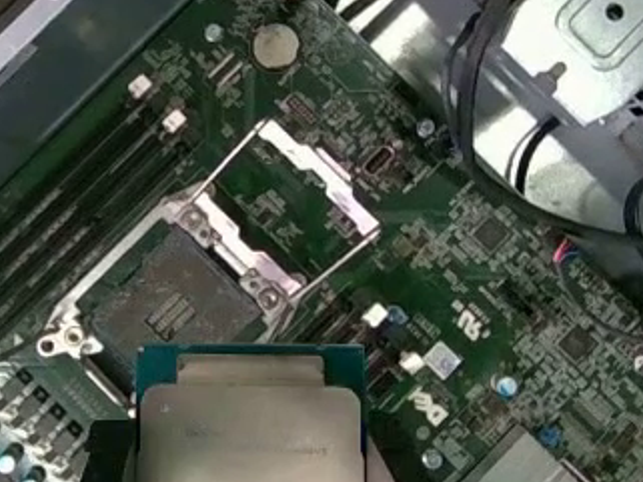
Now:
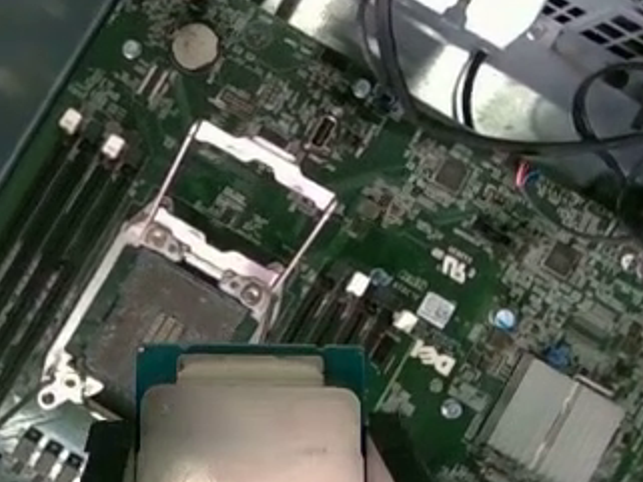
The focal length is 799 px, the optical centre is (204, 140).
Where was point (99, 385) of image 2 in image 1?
[99, 345]
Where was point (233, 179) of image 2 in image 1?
[279, 183]
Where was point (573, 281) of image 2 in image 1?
[583, 367]
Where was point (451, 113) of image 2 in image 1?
[504, 173]
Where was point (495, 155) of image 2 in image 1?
[538, 226]
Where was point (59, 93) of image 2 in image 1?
[134, 56]
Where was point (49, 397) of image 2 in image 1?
[48, 344]
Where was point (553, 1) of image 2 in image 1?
[639, 92]
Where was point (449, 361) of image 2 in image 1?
[442, 412]
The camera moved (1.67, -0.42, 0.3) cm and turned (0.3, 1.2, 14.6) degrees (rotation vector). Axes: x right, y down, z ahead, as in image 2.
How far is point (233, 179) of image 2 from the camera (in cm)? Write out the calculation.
In image 1: (279, 183)
Lens distortion: small
Corrected for the turn = (279, 183) rotated by (-0.3, -1.2, -14.6) degrees = (271, 169)
Shift in x = 271 − 233 = 38 px
Pixels from centre = 271 − 204 = 67 px
Depth = (focal length × move right − pixels from centre × move ahead) ÷ shift = (799 × 1.67 − 67 × 0.3) ÷ 38 = (1334.33 − 20.1) ÷ 38 = 1314.23 ÷ 38 = 34.6 cm
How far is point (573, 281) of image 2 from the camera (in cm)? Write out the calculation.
In image 1: (583, 367)
Lens distortion: small
Corrected for the turn = (583, 367) rotated by (-0.3, -1.2, -14.6) degrees = (608, 269)
Shift in x = 608 − 573 = 35 px
Pixels from centre = 608 − 204 = 404 px
Depth = (focal length × move right − pixels from centre × move ahead) ÷ shift = (799 × 1.67 − 404 × 0.3) ÷ 35 = (1334.33 − 121.2) ÷ 35 = 1213.13 ÷ 35 = 34.7 cm
